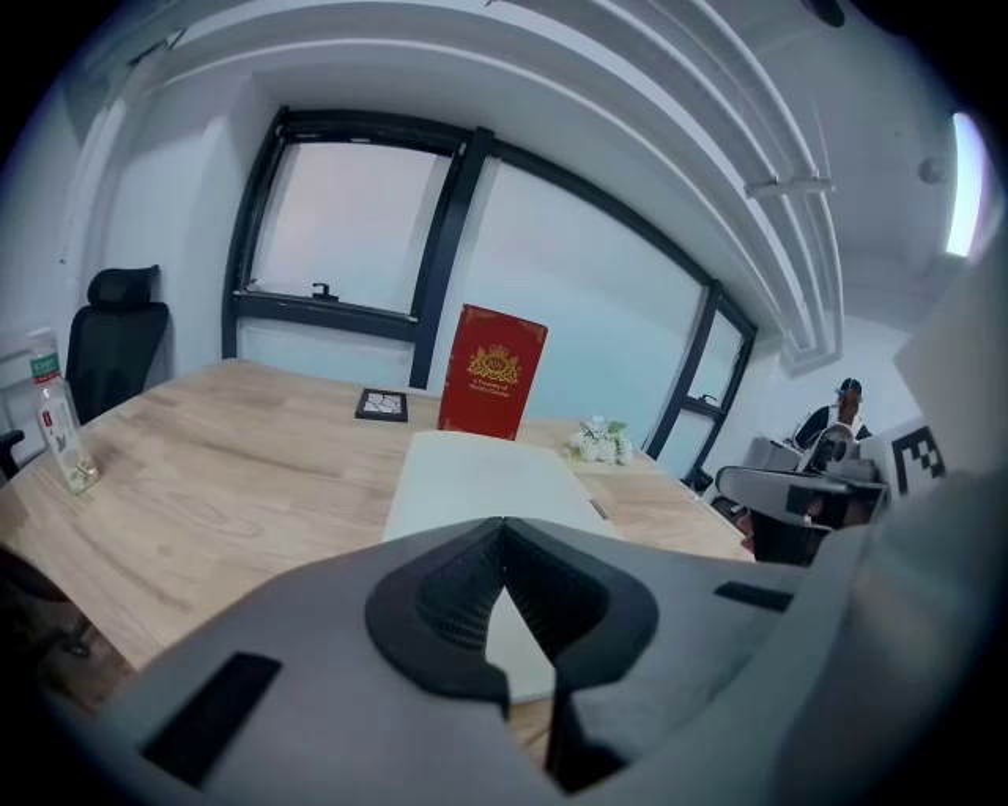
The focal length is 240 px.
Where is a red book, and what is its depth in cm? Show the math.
Location: (498, 348)
Edge pixels: (449, 365), (531, 386)
Size in pixels = sqrt((531 - 449)^2 + (386 - 365)^2) = 85 px
Real size ≈ 17.3 cm
Depth = focal length * real size / size in pixels = 240 * 17.3 / 85 = 48.8 cm
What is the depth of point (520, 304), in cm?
103.3
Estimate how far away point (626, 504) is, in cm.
41.9
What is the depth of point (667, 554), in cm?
6.3
